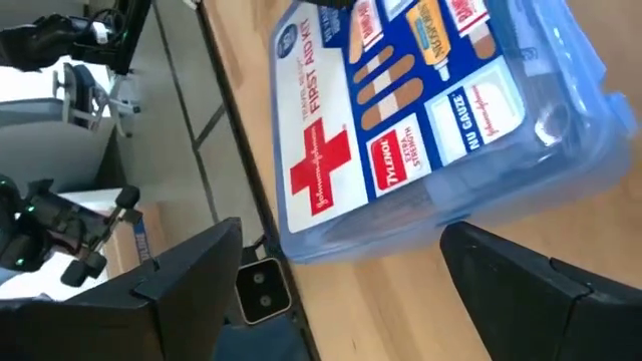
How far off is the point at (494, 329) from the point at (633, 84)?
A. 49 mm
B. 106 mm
B.
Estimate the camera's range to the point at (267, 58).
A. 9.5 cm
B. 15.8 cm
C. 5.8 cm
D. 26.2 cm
D.
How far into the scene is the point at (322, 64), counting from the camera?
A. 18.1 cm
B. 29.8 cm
A.
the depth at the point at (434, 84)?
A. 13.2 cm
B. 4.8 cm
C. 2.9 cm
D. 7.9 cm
A.
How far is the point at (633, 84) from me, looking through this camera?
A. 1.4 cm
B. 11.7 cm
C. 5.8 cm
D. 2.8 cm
B.
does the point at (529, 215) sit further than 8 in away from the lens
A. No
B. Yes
A.
